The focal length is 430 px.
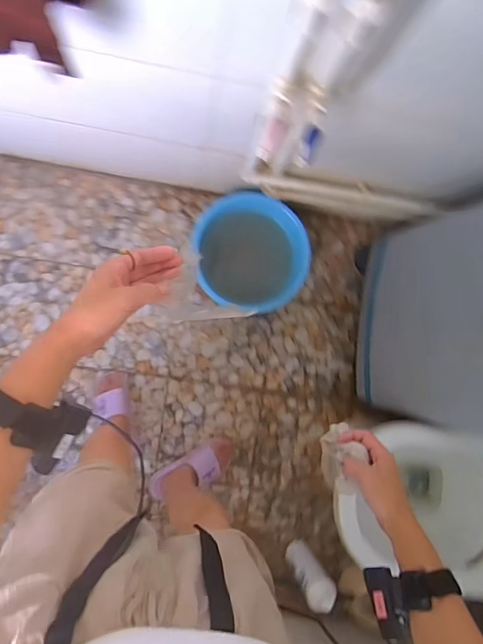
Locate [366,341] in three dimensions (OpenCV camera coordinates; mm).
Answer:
(385, 57, 1360)

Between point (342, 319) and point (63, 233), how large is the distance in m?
0.996

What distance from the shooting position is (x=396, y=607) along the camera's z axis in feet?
1.665

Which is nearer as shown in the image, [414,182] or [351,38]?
[351,38]

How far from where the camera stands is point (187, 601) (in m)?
0.511

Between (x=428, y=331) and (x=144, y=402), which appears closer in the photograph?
(x=428, y=331)

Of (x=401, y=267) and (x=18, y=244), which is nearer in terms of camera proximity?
(x=401, y=267)

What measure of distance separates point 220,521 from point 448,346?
0.678 metres

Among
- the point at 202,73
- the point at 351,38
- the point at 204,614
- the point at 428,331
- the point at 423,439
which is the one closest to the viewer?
the point at 204,614

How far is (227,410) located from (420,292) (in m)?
0.694

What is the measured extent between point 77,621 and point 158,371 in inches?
38.05

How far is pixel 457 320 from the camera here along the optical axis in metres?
1.053

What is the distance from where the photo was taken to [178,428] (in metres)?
1.421

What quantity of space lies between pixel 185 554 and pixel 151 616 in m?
0.154

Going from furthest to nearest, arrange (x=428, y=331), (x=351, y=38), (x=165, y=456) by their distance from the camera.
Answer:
(x=165, y=456) → (x=428, y=331) → (x=351, y=38)

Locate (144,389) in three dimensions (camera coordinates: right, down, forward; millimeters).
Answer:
(-313, 216, 1398)

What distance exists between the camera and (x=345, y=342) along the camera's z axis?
154.9cm

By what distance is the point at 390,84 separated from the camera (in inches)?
47.11

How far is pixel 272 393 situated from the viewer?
148.0cm

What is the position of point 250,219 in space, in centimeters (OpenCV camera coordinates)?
(2.9, -34.1, 142.1)

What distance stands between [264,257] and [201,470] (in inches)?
27.85

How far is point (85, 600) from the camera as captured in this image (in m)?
0.482

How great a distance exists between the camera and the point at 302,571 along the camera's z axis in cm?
129.5
